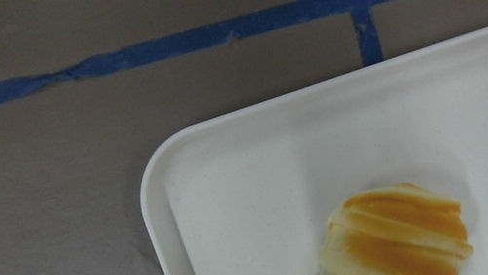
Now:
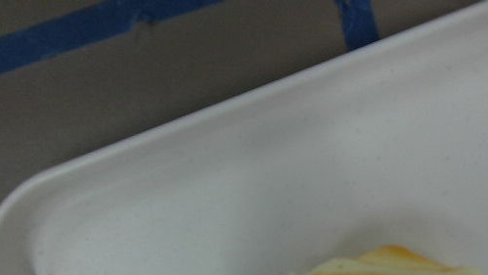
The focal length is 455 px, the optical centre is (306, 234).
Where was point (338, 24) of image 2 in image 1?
[356, 43]
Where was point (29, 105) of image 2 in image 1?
[157, 86]
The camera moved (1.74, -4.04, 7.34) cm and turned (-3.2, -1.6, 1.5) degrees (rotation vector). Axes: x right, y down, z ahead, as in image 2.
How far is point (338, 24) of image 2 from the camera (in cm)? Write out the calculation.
Same point in image 1: (356, 43)
Lens distortion: small
Corrected for the turn = (356, 43) rotated by (3.2, 1.6, -1.5) degrees = (365, 10)
Shift in x = 365 - 338 = 27 px
Pixels from centre = 365 - 306 = 59 px
Depth = (focal length * move right - pixels from centre * move ahead) / shift = (455 * 1.74 - 59 * 7.34) / 27 = (791.7 - 433.06) / 27 = 358.64 / 27 = 13.3 cm
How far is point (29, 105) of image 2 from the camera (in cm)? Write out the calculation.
Same point in image 1: (157, 86)
Lens distortion: small
Corrected for the turn = (157, 86) rotated by (3.2, 1.6, -1.5) degrees = (164, 63)
Shift in x = 164 - 29 = 135 px
Pixels from centre = 164 - 306 = -142 px
Depth = (focal length * move right - pixels from centre * move ahead) / shift = (455 * 1.74 - (-142) * 7.34) / 135 = (791.7 - (-1042.28)) / 135 = 1833.98 / 135 = 13.6 cm
